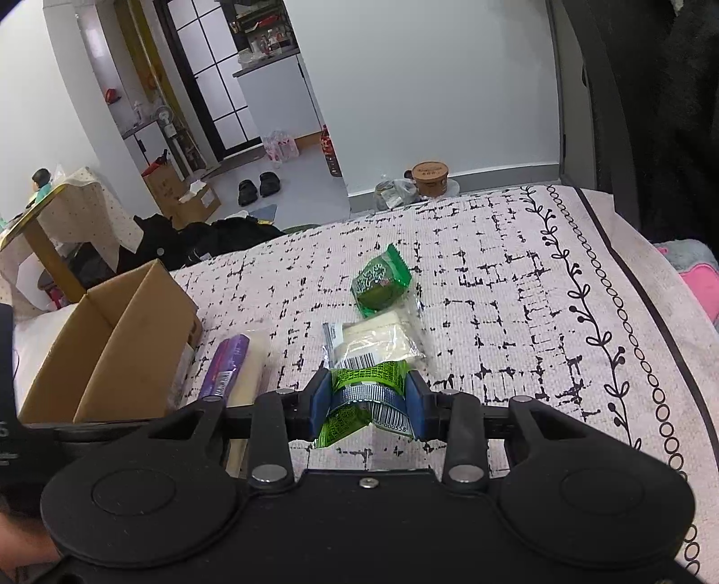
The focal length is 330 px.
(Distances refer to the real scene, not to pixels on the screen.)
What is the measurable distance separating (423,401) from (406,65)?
1223 millimetres

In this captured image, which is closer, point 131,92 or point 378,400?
point 378,400

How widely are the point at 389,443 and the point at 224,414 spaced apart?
14.0 centimetres

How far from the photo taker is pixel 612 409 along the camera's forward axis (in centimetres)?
15.1

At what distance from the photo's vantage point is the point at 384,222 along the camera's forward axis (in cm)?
36.8

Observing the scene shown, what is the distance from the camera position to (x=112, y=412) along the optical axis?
18.6cm

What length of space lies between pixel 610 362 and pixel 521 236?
148 mm

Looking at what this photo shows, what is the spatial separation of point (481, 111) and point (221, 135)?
8.546ft

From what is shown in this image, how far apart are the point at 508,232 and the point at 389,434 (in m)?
0.21

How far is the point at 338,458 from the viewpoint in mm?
199

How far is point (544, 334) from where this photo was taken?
0.689 feet

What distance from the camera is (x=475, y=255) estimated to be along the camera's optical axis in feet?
0.94

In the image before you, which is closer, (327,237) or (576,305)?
(576,305)

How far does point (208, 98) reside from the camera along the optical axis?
244.1 cm

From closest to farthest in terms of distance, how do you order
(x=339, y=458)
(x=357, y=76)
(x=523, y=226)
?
(x=339, y=458) → (x=523, y=226) → (x=357, y=76)

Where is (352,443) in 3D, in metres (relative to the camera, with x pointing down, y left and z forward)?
(0.096, 0.011, 0.204)

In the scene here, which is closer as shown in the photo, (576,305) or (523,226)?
(576,305)

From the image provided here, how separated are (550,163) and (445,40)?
0.65 m

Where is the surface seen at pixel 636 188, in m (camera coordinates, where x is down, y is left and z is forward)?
(-0.083, -0.206, 0.187)

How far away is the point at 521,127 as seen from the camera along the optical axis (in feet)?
3.57

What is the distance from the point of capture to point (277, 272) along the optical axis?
35.9 cm

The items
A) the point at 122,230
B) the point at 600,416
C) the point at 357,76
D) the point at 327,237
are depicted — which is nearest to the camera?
the point at 600,416

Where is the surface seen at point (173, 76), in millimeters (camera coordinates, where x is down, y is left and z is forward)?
(-2029, 1807, 2208)
